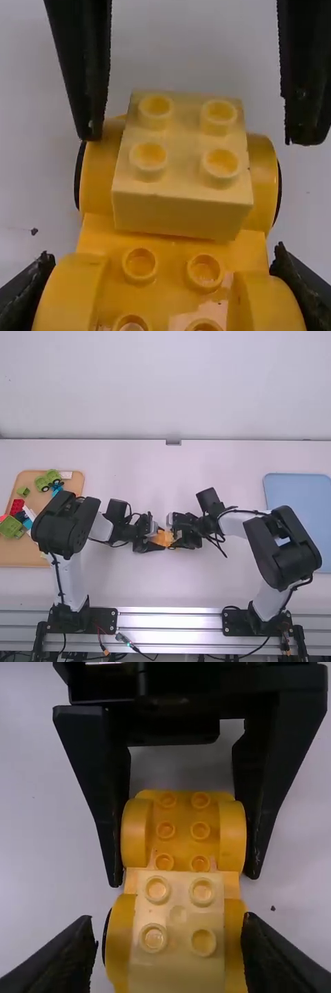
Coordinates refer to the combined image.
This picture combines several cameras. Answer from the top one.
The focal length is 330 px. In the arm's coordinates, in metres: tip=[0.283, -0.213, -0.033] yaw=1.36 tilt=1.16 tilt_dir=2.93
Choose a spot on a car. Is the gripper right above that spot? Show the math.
Car: pixel (193, 272)
Spot straight below the gripper: (155, 273)
Offset right in the picture ≈ 0.010 m
Offset up in the picture ≈ -0.003 m
Picture right, in the arm's axes = (cos(yaw), sin(yaw)) = (cos(1.36), sin(1.36)) = (0.209, 0.978)
Picture up, in the arm's axes = (-sin(yaw), cos(yaw)) = (-0.978, 0.209)
Move = offset right · picture right + offset up · picture up = 0.010 · (0.209, 0.978) + (-0.003) · (-0.978, 0.209) = (0.005, 0.009) m
Goal = tip + move = (0.283, -0.213) + (0.005, 0.009) = (0.288, -0.204) m
Length of the move = √(0.005² + 0.009²) = 0.010 m
Lined up (within 0.02 m)? 0.010 < 0.02, so yes
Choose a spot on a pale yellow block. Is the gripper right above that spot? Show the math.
Pale yellow block: pixel (182, 176)
Spot straight below the gripper: (155, 273)
Offset right in the picture ≈ 0.006 m
Offset up in the picture ≈ 0.013 m
Picture right, in the arm's axes = (cos(yaw), sin(yaw)) = (cos(1.36), sin(1.36)) = (0.209, 0.978)
Picture up, in the arm's axes = (-sin(yaw), cos(yaw)) = (-0.978, 0.209)
Move = offset right · picture right + offset up · picture up = 0.006 · (0.209, 0.978) + 0.013 · (-0.978, 0.209) = (-0.011, 0.009) m
Goal = tip + move = (0.283, -0.213) + (-0.011, 0.009) = (0.272, -0.204) m
Length of the move = √((-0.011)² + 0.009²) = 0.014 m
Lined up (within 0.02 m)? 0.014 < 0.02, so yes
